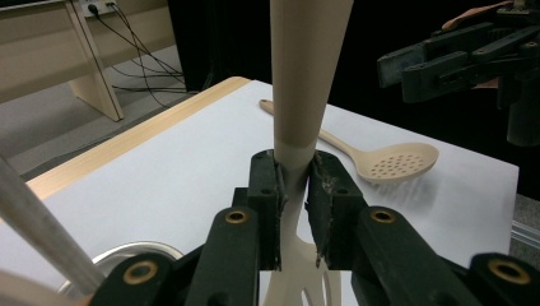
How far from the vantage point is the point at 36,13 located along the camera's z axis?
47.30 inches

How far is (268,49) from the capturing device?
1362 mm

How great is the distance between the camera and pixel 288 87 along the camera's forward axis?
65mm

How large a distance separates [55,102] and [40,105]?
0.093 metres

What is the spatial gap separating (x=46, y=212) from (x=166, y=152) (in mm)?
280

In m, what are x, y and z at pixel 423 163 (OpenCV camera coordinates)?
(0.197, 0.014, 0.348)

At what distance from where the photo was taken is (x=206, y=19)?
1341mm

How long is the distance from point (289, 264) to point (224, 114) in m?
0.419

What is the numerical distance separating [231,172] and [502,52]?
0.319 metres

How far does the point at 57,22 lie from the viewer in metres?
1.267

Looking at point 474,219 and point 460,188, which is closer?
point 474,219

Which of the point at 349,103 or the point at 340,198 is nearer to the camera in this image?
the point at 340,198

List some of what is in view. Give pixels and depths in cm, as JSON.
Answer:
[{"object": "skimmer", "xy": [396, 160], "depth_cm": 38.4}, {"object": "turner", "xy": [305, 96], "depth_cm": 6.6}]

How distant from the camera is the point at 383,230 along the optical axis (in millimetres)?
64

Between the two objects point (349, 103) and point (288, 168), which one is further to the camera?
point (349, 103)

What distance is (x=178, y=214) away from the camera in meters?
0.345

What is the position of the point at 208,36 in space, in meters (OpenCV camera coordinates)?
(-0.304, -0.588, 1.392)

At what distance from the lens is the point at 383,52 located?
102.5cm
